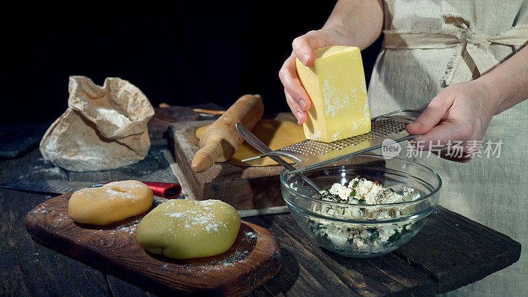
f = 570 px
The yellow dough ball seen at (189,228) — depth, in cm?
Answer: 64.5 centimetres.
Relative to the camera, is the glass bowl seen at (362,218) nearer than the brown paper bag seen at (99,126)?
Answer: Yes.
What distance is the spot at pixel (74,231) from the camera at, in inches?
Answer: 27.4 inches.
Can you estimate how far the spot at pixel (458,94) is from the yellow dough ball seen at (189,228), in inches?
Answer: 16.2 inches.
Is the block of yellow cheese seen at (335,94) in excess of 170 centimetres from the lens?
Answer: No.
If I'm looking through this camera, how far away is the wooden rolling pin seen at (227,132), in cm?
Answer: 90.0 centimetres.
